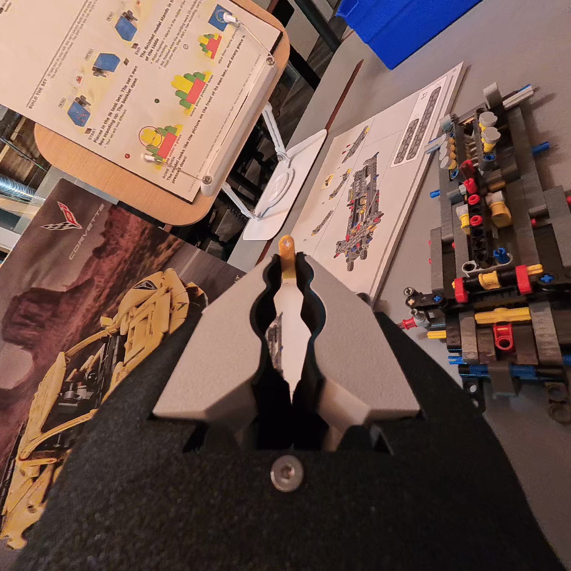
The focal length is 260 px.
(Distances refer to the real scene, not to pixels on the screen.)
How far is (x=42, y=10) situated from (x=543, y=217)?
0.601m

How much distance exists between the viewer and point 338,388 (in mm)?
68

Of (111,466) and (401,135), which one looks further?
(401,135)

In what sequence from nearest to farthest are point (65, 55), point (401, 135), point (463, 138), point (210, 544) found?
point (210, 544)
point (463, 138)
point (401, 135)
point (65, 55)

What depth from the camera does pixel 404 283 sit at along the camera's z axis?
0.210 meters

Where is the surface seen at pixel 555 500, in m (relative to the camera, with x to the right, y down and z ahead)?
(0.113, 0.090, 0.106)

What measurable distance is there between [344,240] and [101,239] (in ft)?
0.893

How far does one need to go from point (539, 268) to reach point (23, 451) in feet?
1.417

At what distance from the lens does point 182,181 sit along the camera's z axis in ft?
1.225

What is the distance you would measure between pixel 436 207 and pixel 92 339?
366 mm

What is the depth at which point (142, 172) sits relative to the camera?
369mm

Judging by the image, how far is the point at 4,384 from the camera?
0.256 m

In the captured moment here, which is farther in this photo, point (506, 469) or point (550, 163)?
point (550, 163)

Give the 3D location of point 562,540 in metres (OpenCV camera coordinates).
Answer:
(0.110, 0.101, 0.101)

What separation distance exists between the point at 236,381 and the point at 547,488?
145 millimetres

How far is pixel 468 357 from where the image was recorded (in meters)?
0.144

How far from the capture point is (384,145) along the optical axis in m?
0.307

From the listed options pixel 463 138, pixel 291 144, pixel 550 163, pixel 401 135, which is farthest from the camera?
pixel 291 144

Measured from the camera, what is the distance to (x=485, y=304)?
0.144 metres

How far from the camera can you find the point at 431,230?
19.9cm

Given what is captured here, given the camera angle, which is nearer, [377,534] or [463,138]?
[377,534]

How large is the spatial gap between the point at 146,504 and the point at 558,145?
261 millimetres

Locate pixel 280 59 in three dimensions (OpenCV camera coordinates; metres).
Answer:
(-0.006, -0.332, 0.393)
